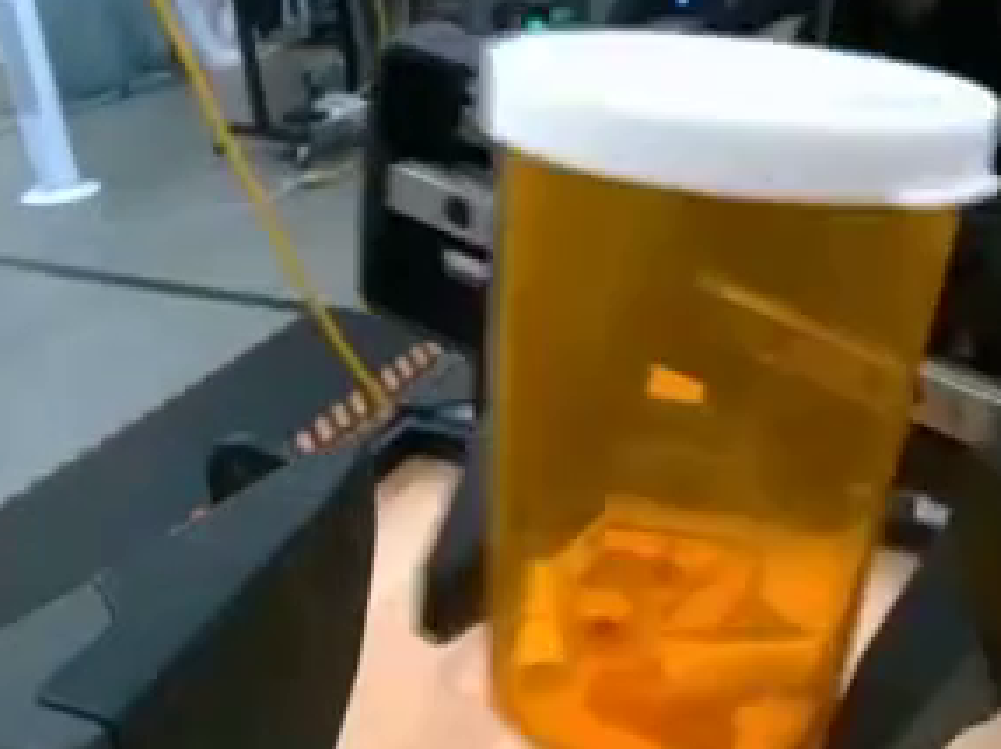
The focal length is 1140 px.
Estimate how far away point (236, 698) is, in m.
0.074
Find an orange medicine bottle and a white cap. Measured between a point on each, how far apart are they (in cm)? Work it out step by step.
Orange medicine bottle: at (740, 180), depth ≈ 8.9 cm
White cap: at (708, 113), depth ≈ 8.9 cm
Gap in the image plane ≈ 0.6 cm
Depth gap = 8.9 − 8.9 = 0.0 cm
Distance = √(gap in the image plane² + depth gap²) = √(0.6² + 0.0²) = 0.6 cm
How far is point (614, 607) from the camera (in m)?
0.106
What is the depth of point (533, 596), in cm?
10.9
